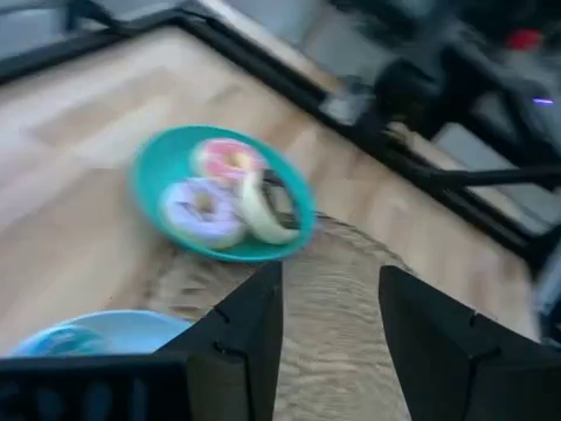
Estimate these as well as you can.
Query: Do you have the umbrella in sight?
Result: no
